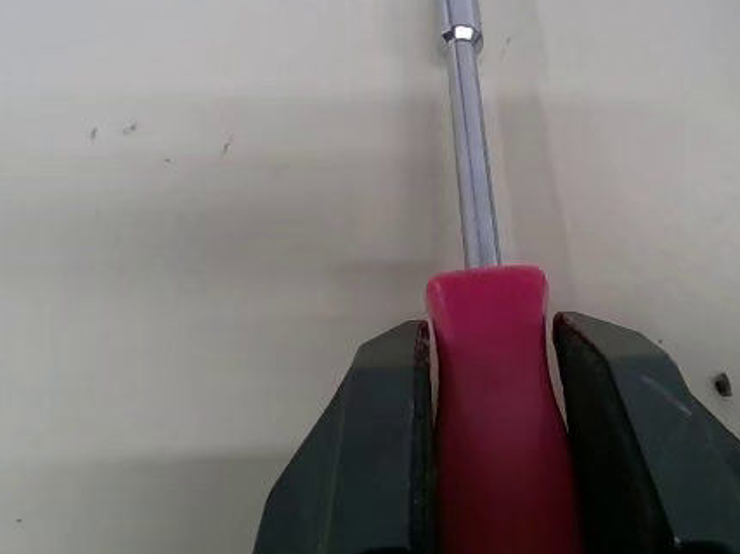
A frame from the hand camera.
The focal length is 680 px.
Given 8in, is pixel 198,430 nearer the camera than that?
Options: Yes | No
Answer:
Yes
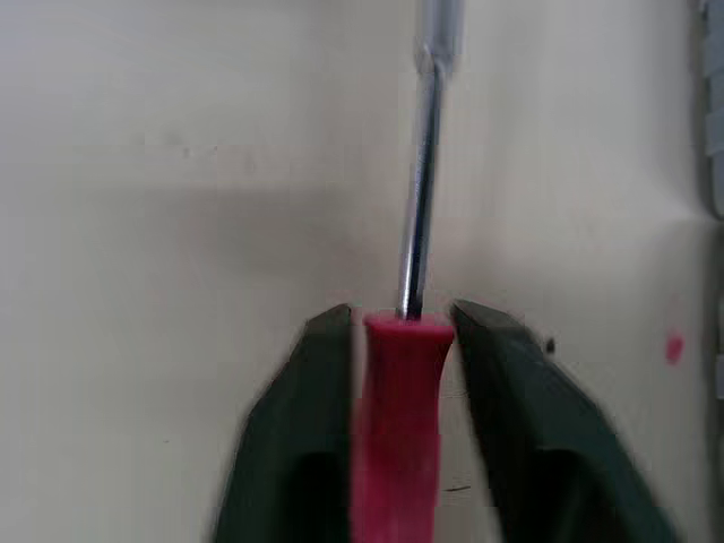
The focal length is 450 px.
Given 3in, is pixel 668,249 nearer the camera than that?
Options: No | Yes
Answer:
No
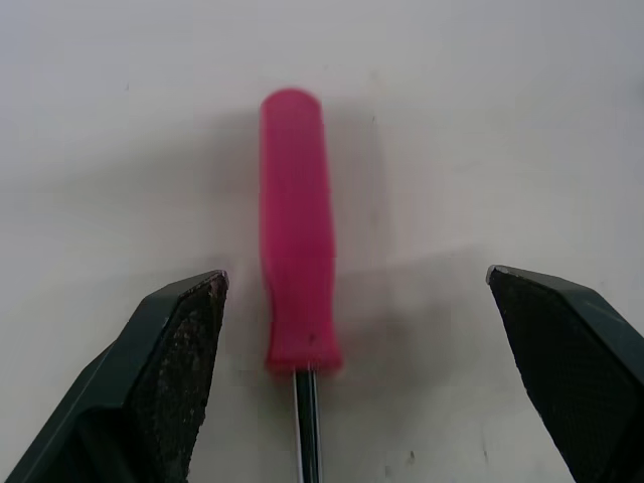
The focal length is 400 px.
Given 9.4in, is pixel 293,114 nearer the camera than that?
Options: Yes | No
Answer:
Yes
